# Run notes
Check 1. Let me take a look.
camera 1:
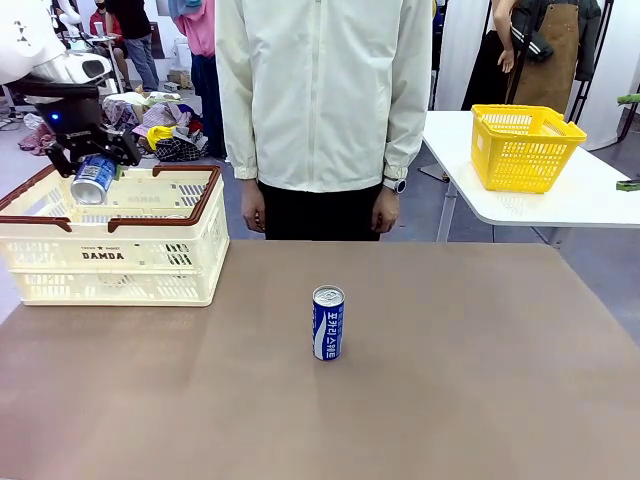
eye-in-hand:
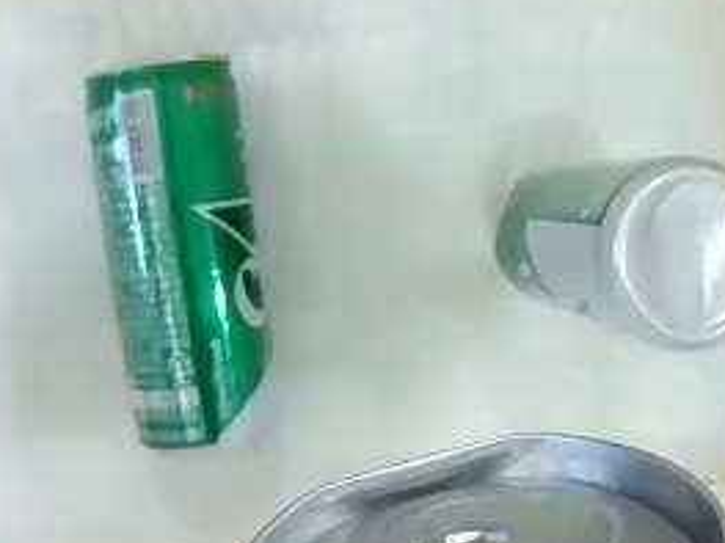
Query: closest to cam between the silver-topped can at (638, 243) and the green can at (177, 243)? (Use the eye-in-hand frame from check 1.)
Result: The silver-topped can.
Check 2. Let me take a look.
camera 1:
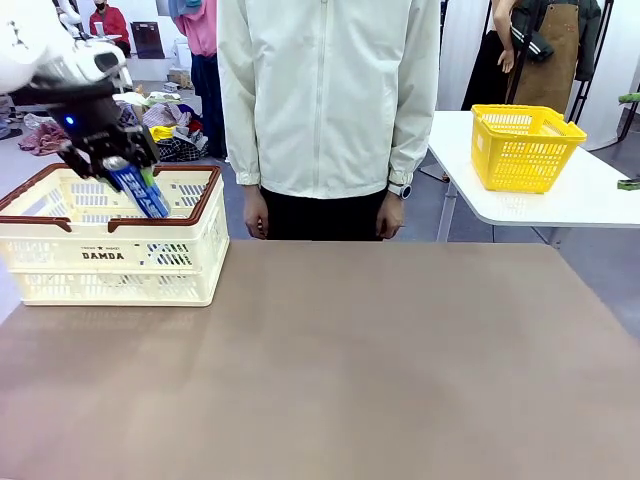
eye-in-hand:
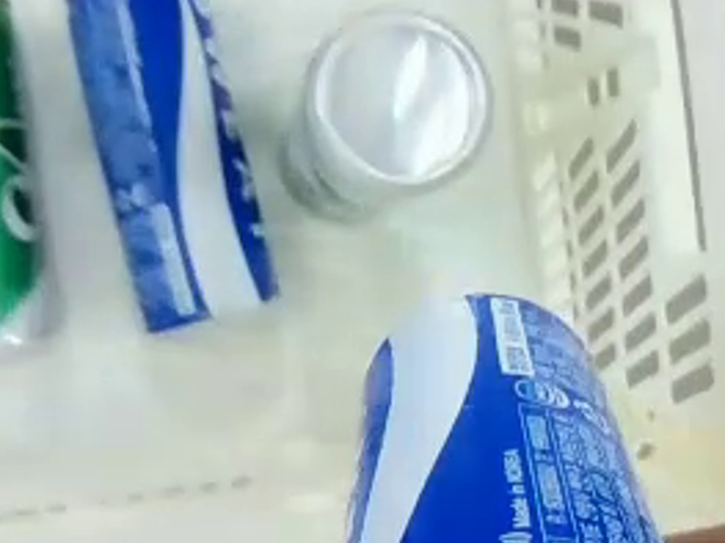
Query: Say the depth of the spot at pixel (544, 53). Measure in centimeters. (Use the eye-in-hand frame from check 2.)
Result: About 36.6 centimeters.
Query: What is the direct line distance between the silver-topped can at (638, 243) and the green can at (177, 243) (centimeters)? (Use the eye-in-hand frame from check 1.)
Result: About 15.0 centimeters.
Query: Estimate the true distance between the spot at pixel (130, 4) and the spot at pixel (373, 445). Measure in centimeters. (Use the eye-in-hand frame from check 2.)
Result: About 23.7 centimeters.
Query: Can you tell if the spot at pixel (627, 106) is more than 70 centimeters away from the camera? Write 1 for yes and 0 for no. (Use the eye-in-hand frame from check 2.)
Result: 0
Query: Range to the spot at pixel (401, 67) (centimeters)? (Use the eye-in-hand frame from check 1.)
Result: About 37.3 centimeters.
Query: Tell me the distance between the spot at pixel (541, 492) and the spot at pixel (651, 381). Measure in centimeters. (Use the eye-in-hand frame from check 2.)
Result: About 17.9 centimeters.
